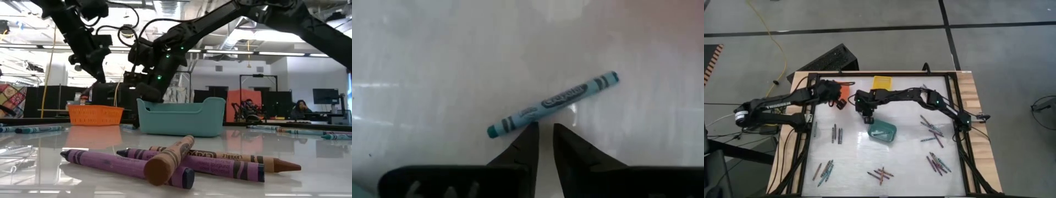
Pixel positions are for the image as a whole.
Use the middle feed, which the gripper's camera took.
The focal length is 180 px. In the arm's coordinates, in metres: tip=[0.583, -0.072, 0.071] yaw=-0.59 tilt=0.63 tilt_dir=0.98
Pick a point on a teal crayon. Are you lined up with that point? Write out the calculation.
Teal crayon: at (553, 104)
Going straight down, the gripper lands at: (547, 130)
Offset right in the image ≈ 0.003 m
Offset up in the image ≈ 0.015 m
Image right, in the arm's axes = (cos(yaw), sin(yaw)) = (cos(-0.59), sin(-0.59)) = (0.831, -0.556)
Image up, in the arm's axes = (-sin(yaw), cos(yaw)) = (0.556, 0.831)
Move = offset right × image right + offset up × image up = 0.003 × (0.831, -0.556) + 0.015 × (0.556, 0.831) = (0.011, 0.011) m
Goal = tip + move = (0.583, -0.072) + (0.011, 0.011) = (0.594, -0.061) m
Length of the move = √(0.011² + 0.011²) = 0.016 m
Lined up (within 0.02 m)? 0.016 < 0.02, so yes
